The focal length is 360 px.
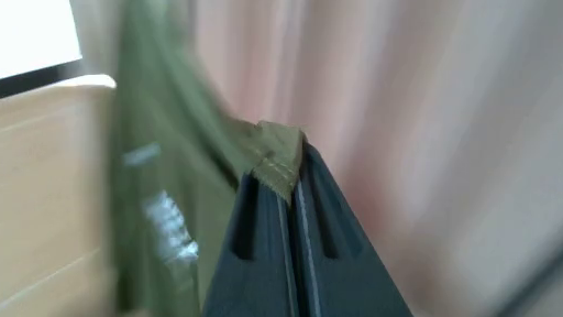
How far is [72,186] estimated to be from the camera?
1164mm

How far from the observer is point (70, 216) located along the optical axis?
1079 millimetres

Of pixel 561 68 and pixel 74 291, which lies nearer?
pixel 561 68

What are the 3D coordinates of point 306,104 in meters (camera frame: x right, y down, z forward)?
(0.053, -0.120, 0.792)

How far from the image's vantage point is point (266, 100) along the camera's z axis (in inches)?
34.19

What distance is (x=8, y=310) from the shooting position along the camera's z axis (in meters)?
0.857

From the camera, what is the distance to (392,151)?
0.749 m

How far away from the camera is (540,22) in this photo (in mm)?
502

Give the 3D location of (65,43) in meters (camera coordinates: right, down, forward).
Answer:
(-0.949, -0.506, 1.488)

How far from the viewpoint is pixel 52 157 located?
1.247 meters

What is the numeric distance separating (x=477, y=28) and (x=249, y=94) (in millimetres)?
502

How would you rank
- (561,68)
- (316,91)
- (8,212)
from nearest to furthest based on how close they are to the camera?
1. (561,68)
2. (316,91)
3. (8,212)

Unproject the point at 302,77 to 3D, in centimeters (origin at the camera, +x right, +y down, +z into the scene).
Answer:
(4.3, -16.8, 74.6)

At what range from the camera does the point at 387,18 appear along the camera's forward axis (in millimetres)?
578

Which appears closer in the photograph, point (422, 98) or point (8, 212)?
point (422, 98)

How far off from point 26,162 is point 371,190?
120.2 centimetres

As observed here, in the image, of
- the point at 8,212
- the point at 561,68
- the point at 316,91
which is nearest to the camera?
the point at 561,68

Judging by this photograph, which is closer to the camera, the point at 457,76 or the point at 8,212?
the point at 457,76

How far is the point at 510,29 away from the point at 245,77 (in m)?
0.526

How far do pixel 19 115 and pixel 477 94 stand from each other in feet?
5.340

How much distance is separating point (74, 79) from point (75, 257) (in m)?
0.902

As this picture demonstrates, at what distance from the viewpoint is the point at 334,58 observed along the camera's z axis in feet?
2.334
